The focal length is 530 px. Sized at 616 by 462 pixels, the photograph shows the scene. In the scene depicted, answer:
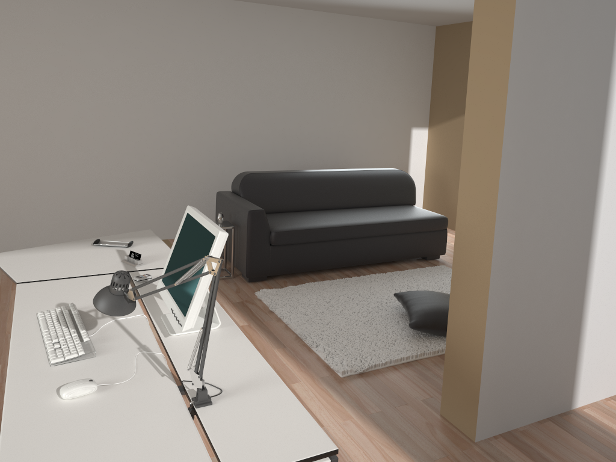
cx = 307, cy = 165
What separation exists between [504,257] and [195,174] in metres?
4.02

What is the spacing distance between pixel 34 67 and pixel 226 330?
403cm

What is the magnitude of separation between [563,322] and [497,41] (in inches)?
58.8

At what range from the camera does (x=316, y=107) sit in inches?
252

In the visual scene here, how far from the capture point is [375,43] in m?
6.67

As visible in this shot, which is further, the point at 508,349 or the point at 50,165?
the point at 50,165

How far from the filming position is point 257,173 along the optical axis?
5269 mm

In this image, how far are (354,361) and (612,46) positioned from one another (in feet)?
7.37

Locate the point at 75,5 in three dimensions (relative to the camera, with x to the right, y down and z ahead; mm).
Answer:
(-2237, -1543, 5093)

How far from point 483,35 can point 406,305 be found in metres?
2.10

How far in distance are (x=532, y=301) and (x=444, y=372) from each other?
58 cm

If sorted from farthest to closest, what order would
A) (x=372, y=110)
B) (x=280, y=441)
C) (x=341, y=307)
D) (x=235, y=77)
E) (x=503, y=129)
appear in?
(x=372, y=110)
(x=235, y=77)
(x=341, y=307)
(x=503, y=129)
(x=280, y=441)

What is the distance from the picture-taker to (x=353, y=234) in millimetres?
4913

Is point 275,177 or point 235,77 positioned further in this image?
point 235,77

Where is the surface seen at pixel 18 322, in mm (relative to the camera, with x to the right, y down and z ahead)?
(-1130, 611, 2065)

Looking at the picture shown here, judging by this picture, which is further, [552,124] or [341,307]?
[341,307]

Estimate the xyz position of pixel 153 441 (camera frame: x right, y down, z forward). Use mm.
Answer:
(-410, 729, 1400)

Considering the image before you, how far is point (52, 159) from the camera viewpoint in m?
5.18

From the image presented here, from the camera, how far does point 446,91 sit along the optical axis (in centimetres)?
689

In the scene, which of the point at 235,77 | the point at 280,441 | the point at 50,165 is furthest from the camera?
the point at 235,77

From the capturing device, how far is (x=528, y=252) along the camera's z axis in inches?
100

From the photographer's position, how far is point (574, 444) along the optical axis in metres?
2.58

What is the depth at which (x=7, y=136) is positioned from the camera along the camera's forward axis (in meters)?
4.98
